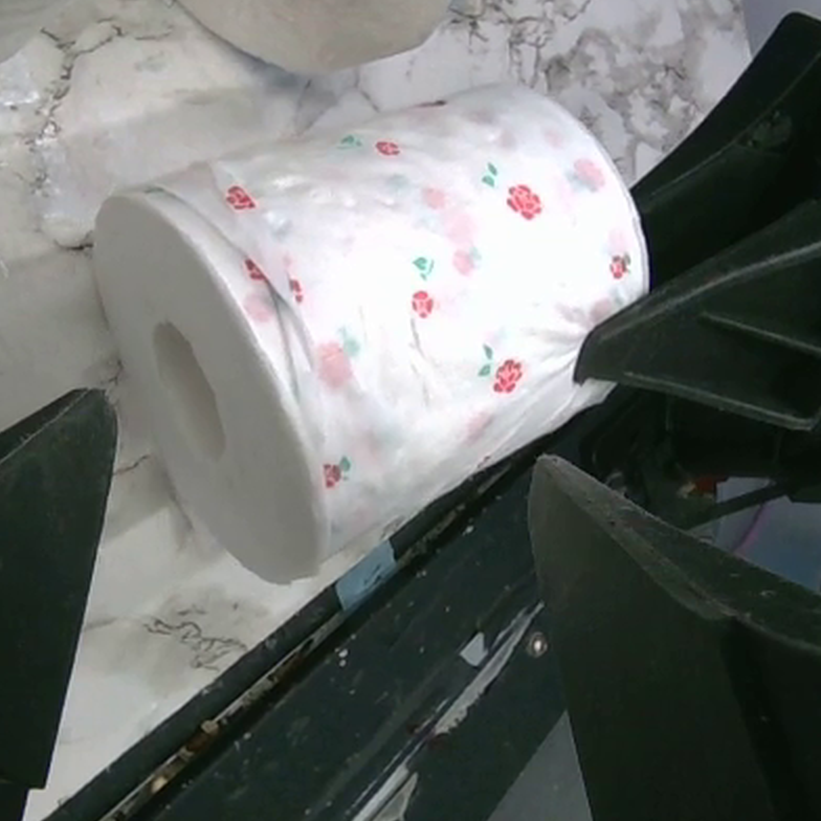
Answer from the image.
tool tip to the white paper towel roll at pixel (x=354, y=313) along axis: 4 cm
